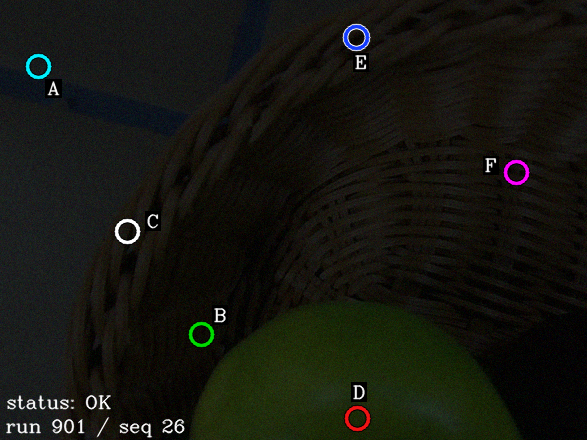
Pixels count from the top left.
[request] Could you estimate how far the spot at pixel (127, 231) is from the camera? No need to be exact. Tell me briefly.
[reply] Close to 14 centimeters.
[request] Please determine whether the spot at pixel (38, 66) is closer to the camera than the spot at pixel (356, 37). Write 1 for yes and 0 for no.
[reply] 0
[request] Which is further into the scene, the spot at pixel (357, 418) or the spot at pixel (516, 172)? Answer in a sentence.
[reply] That would be the spot at pixel (516, 172).
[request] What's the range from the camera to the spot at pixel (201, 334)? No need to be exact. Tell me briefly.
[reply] Maybe 19 centimeters.
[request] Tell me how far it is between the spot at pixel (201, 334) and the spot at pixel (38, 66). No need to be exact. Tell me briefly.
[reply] Estimated: 11 centimeters.
